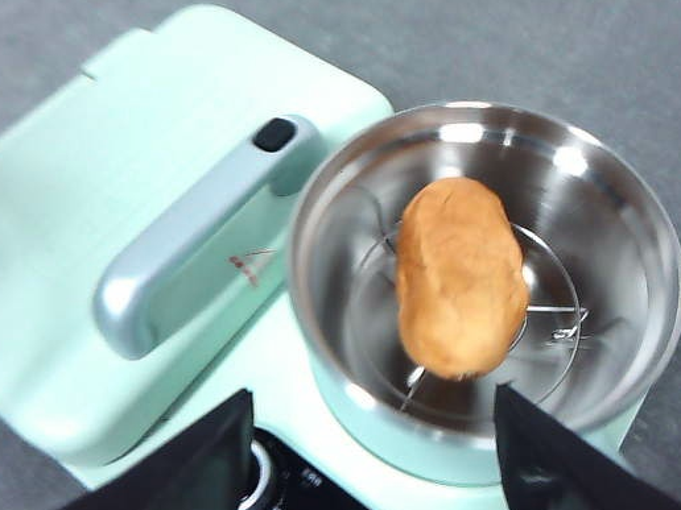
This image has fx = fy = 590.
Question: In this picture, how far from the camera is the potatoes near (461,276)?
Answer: 23 cm, roughly.

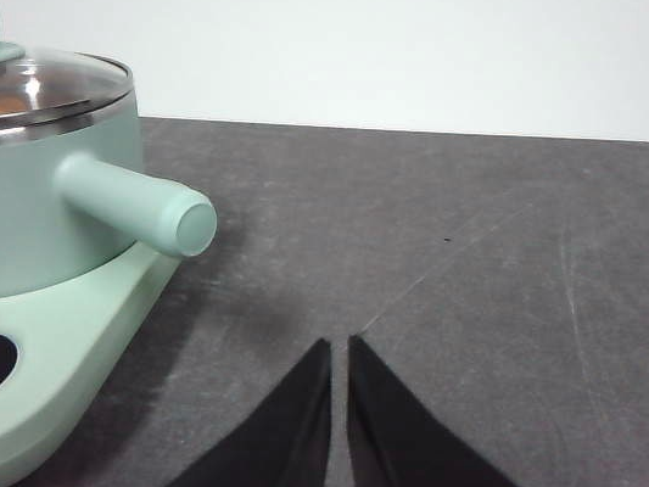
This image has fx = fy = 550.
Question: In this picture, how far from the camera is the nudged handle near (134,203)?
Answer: 24 cm, roughly.

